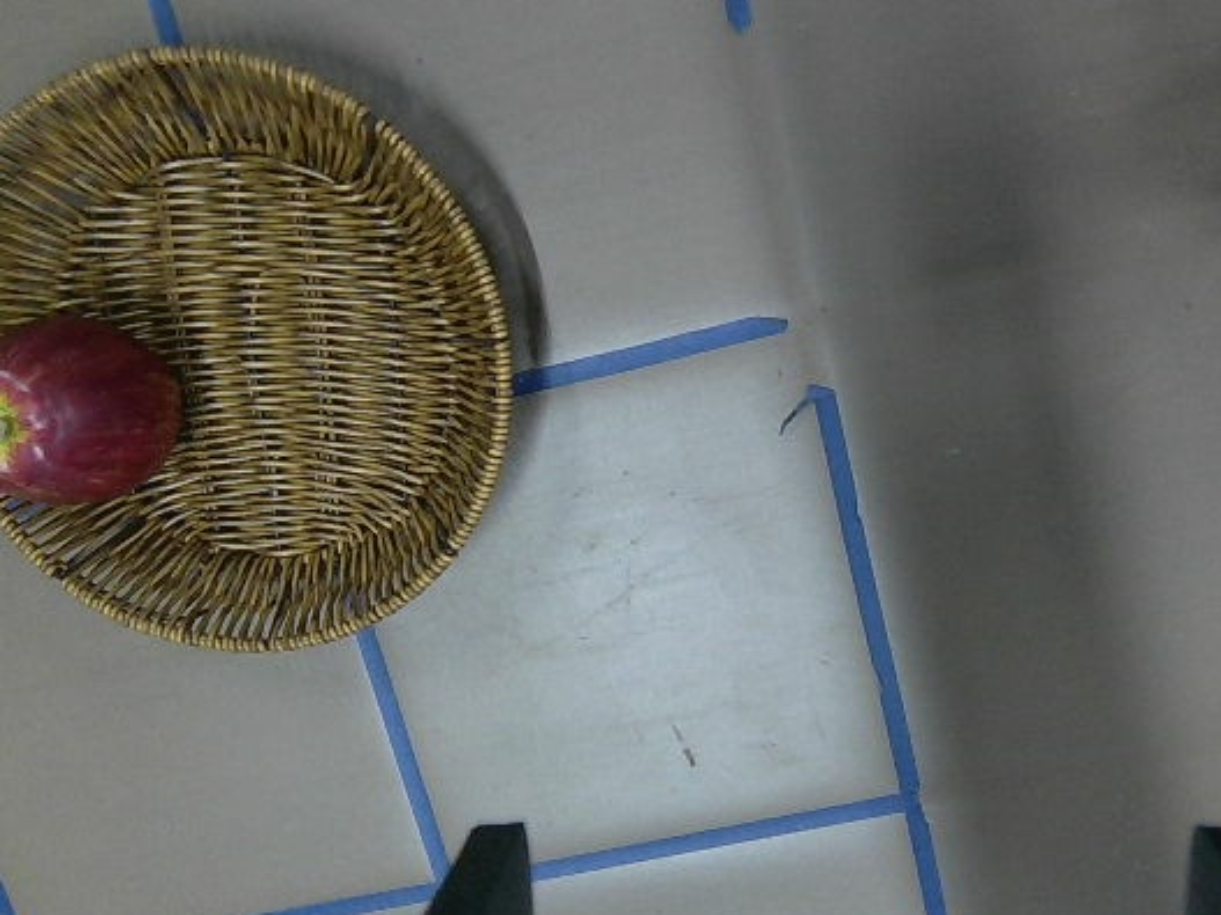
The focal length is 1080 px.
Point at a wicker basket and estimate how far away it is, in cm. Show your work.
Pixel: (214, 202)
Endpoints: (256, 59), (256, 649)
Apparent size = 649 − 59 = 590 px
Actual size ≈ 24.3 cm
Distance = focal length × actual size / apparent size = 1080 × 24.3 / 590 = 44.5 cm
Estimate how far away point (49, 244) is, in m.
0.457
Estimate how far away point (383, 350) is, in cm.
47.0
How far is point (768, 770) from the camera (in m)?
0.518
